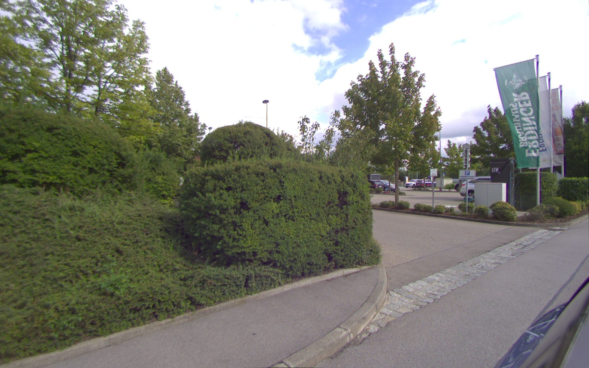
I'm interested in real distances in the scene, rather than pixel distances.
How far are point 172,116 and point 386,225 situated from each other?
16.5 meters

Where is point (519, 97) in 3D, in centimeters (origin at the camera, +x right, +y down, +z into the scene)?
(986, -343, 1314)

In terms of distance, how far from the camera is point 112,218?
3465 millimetres

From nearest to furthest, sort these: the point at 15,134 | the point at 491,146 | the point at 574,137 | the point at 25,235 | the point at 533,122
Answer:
the point at 25,235
the point at 15,134
the point at 533,122
the point at 574,137
the point at 491,146

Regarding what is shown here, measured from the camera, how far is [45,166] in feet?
12.3

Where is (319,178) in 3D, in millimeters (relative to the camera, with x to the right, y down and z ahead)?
(386, -24, 4126)

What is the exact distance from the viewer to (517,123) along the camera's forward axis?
13.1 m

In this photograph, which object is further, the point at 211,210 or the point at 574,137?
the point at 574,137

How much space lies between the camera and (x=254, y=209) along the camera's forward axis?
3.52 metres

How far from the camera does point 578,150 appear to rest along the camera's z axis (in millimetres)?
17993

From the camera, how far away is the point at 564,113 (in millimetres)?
16834

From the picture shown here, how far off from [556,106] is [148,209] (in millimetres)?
21651

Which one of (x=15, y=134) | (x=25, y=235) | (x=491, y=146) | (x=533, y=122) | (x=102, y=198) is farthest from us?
(x=491, y=146)

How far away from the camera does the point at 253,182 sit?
350 cm

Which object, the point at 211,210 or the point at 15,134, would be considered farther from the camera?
the point at 15,134

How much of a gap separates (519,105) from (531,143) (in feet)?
5.44

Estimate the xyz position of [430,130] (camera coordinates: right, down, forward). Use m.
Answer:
(6.87, -2.34, 14.95)

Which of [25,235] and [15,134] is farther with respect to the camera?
[15,134]

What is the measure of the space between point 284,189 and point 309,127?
322 cm

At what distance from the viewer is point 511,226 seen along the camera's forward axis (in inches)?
380

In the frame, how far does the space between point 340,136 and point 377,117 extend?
36.4 ft

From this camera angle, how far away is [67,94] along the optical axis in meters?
11.1

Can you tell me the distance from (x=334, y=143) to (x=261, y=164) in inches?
111
